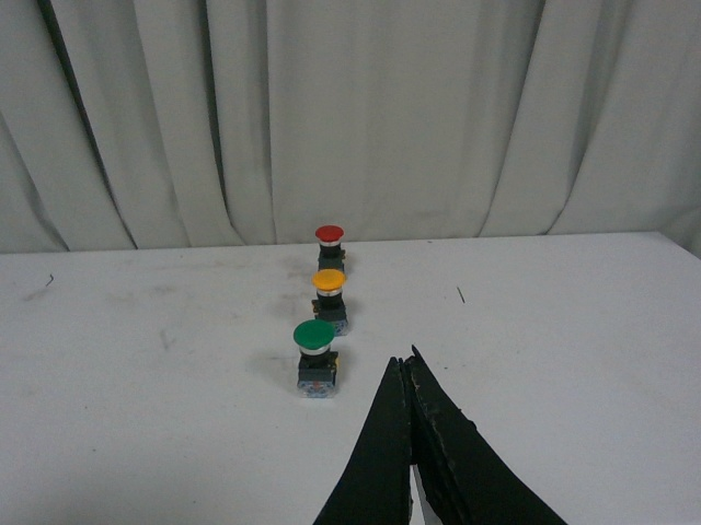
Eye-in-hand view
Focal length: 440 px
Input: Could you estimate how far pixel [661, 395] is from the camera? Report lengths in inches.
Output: The camera is 16.8 in from pixel [661, 395].
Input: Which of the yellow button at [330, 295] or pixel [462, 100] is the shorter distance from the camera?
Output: the yellow button at [330, 295]
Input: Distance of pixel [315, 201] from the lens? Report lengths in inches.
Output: It's 26.0 in away.
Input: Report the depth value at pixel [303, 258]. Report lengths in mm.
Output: About 672 mm.
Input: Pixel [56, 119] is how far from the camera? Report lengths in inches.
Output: Roughly 22.5 in from the viewpoint.
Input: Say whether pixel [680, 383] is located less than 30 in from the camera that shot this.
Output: yes
